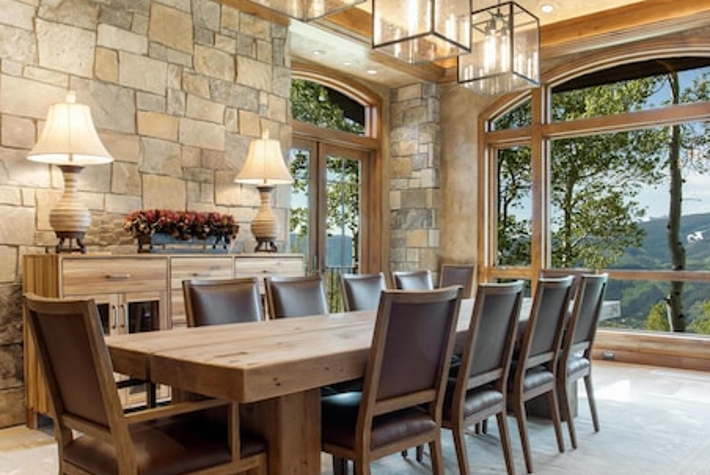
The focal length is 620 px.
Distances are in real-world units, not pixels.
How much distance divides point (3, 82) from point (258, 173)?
1.68m

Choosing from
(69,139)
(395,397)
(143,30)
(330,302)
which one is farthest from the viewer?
(330,302)

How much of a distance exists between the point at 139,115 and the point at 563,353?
313 centimetres

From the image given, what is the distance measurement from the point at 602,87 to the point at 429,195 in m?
2.06

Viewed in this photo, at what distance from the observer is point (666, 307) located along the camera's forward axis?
571cm

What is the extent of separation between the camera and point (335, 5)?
9.34 ft

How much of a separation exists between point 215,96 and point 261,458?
3391mm

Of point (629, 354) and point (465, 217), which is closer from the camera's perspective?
point (629, 354)

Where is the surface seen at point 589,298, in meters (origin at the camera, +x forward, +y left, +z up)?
(3.41, -1.29, -0.33)

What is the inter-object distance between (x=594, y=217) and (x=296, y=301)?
3941mm

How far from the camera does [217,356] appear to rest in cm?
190

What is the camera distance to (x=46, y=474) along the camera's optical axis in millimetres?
2874

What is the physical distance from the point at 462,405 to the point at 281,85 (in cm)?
358

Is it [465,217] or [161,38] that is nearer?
[161,38]

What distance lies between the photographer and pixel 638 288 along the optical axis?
5877mm

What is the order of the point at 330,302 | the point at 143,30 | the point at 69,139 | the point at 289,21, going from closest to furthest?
the point at 69,139
the point at 143,30
the point at 289,21
the point at 330,302

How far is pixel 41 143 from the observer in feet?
11.6

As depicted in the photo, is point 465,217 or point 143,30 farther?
point 465,217

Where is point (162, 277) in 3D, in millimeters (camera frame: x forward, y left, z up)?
(3847, 1181, -249)

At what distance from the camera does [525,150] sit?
21.9ft

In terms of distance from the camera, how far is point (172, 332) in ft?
8.31

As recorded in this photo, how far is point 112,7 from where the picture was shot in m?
4.18

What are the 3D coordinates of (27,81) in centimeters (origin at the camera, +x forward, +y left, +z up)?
(380, 195, 93)
